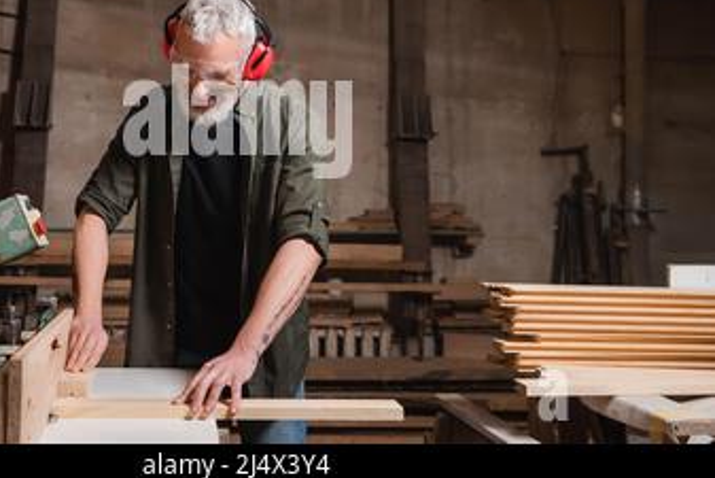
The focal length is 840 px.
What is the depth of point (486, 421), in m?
2.31
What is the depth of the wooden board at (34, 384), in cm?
130.9
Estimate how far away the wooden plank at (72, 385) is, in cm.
165.2
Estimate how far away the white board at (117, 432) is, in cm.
145.0
